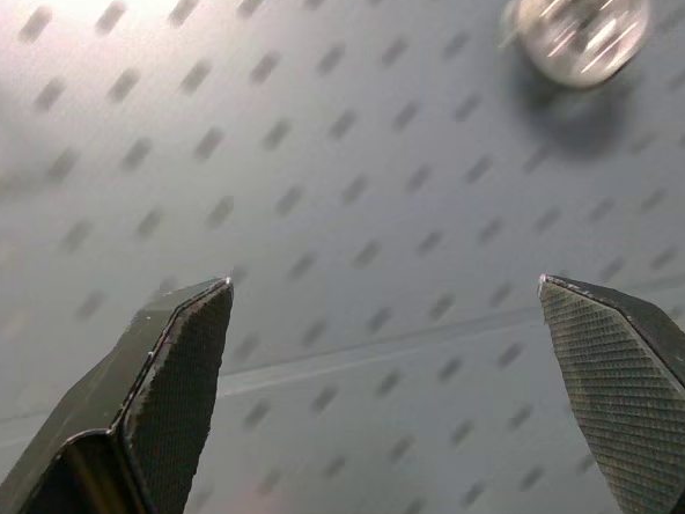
**Question:** Which of the point at (658, 406) and the point at (530, 81) is at the front, depth-wise?
**Answer:** It looks like the point at (658, 406) is nearer.

**Question:** Checking: how far is the point at (406, 357) from my camera right now? Report lengths in m.
**Answer:** Around 0.191 metres.

**Question:** Give me the range from the camera to the point at (118, 50). Report lengths in m.
**Answer:** 0.179 metres.

